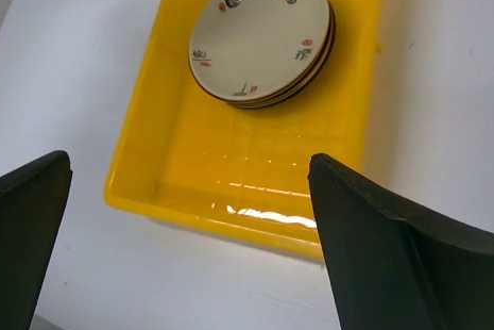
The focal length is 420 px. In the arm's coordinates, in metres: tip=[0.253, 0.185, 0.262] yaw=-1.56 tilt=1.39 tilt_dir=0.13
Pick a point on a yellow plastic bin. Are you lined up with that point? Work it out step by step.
Yellow plastic bin: at (205, 164)
Going straight down, the gripper lands at: (368, 252)
Gap right in the picture ~ -0.149 m
Gap up in the picture ~ 0.101 m
Picture right, in the arm's axes = (cos(yaw), sin(yaw)) = (cos(-1.56), sin(-1.56)) = (0.011, -1.000)
Picture up, in the arm's axes = (-sin(yaw), cos(yaw)) = (1.000, 0.011)
Move = gap right * picture right + gap up * picture up = -0.149 * (0.011, -1.000) + 0.101 * (1.000, 0.011) = (0.099, 0.150) m
Goal = tip + move = (0.253, 0.185) + (0.099, 0.150) = (0.352, 0.335) m
Distance to move = sqrt(0.099**2 + 0.150**2) = 0.180 m
Lined up (within 0.02 m)? 0.180 >= 0.02, so no
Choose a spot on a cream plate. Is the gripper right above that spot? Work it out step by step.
Cream plate: at (261, 31)
Going straight down, the gripper lands at: (368, 252)
Gap right in the picture ~ -0.062 m
Gap up in the picture ~ 0.221 m
Picture right, in the arm's axes = (cos(yaw), sin(yaw)) = (cos(-1.56), sin(-1.56)) = (0.011, -1.000)
Picture up, in the arm's axes = (-sin(yaw), cos(yaw)) = (1.000, 0.011)
Move = gap right * picture right + gap up * picture up = -0.062 * (0.011, -1.000) + 0.221 * (1.000, 0.011) = (0.220, 0.064) m
Goal = tip + move = (0.253, 0.185) + (0.220, 0.064) = (0.473, 0.249) m
Distance to move = sqrt(0.220**2 + 0.064**2) = 0.229 m
Lined up (within 0.02 m)? 0.229 >= 0.02, so no
